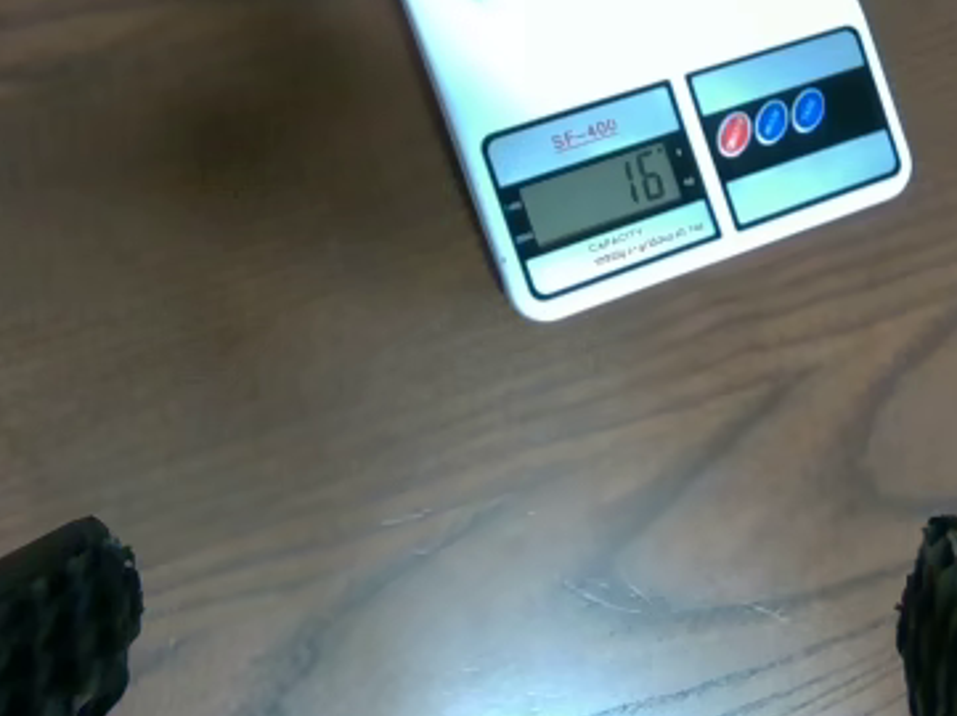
1. How far does the grey display located at (x=600, y=200) sit to either side of the jaws? Report lengths in mm.
Something like 22 mm right.
2. How far does the hand need to go straight ahead to be even with the grey display located at (x=600, y=200)? Report lengths in mm.
191 mm ahead.
